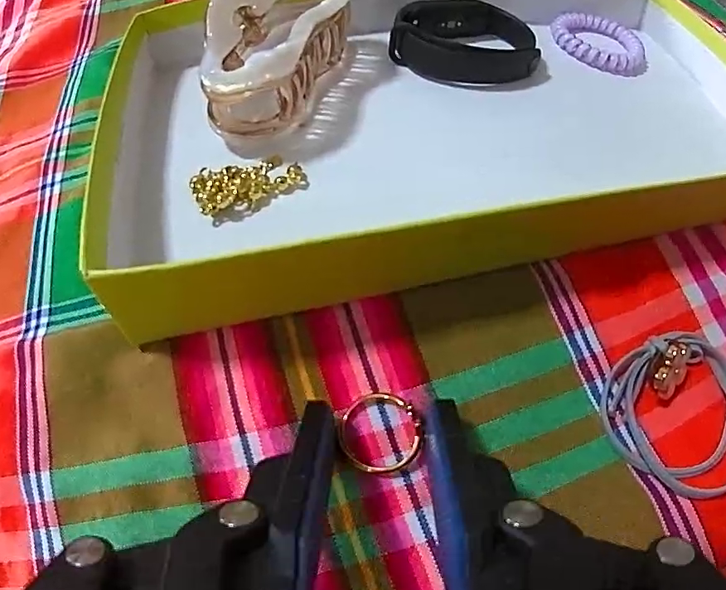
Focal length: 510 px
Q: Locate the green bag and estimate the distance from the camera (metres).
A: No green bag visible
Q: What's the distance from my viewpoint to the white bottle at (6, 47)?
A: Not in the image
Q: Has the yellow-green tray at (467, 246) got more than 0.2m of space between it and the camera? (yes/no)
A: No
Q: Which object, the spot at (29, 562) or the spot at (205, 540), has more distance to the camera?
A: The spot at (29, 562)
